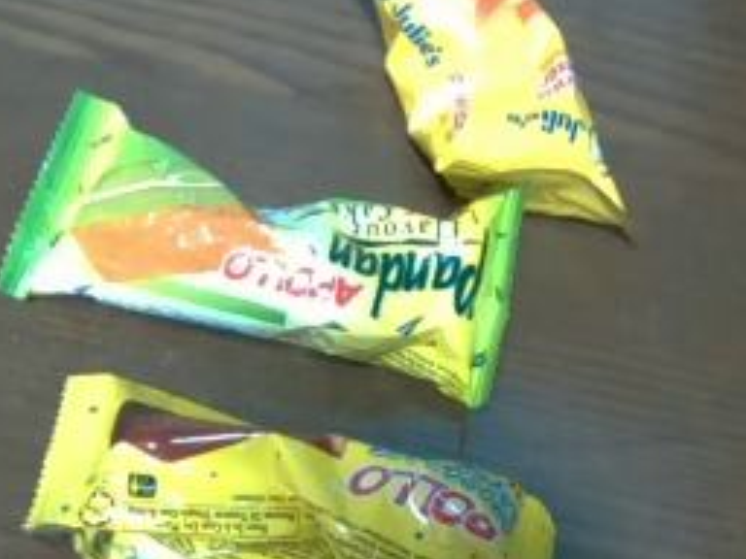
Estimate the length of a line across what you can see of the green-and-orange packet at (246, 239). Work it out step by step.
Real size ≈ 12.0 cm
Opposite edges: (34, 189), (508, 301)
Size in the image = √((508 − 34)² + (301 − 189)²) = 487 px
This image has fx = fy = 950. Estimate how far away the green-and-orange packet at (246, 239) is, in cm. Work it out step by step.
Depth = focal length × real size ÷ size in the image = 950 × 12.0 ÷ 487 = 23.4 cm
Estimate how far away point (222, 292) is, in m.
0.23
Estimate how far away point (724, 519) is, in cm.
22.5
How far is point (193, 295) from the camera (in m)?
0.23
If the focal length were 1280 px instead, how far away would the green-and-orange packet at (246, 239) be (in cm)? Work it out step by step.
Depth = focal length × real size ÷ size in the image = 1280 × 12.0 ÷ 487 = 31.5 cm
